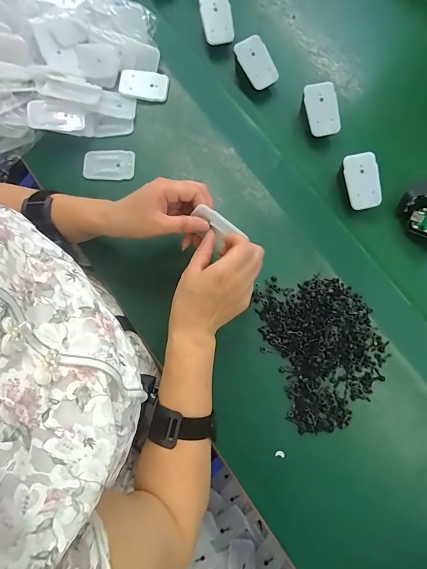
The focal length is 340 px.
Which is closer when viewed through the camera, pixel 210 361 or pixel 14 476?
pixel 14 476

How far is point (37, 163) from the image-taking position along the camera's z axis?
18.49 inches

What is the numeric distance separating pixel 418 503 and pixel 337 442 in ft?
0.353

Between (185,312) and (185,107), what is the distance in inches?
12.54

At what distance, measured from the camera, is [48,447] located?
198mm

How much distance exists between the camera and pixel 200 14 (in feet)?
1.649

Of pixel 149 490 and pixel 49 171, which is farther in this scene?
pixel 49 171

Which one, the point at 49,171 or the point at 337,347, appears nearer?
the point at 337,347

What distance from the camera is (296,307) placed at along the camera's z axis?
431 millimetres

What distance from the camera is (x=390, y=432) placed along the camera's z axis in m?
0.402

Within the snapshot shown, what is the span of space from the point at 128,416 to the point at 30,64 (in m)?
0.459

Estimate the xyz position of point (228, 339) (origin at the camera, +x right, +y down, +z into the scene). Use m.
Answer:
(0.019, 0.070, 0.433)

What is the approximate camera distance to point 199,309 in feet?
1.134

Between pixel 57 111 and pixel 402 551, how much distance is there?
661mm

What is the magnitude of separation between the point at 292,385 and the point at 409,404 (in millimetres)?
140

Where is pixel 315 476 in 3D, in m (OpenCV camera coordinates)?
(0.115, 0.217, 0.389)

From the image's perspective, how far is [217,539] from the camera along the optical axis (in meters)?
0.598

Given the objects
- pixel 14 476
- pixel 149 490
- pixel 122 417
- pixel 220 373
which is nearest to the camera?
pixel 14 476

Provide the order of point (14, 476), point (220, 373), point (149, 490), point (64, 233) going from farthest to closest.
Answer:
1. point (220, 373)
2. point (64, 233)
3. point (149, 490)
4. point (14, 476)

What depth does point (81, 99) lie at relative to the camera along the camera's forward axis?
1.501ft

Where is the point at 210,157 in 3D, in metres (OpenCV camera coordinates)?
(-0.004, -0.181, 0.488)

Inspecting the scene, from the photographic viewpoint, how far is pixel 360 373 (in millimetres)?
414

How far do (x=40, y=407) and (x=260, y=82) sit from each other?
0.490 m
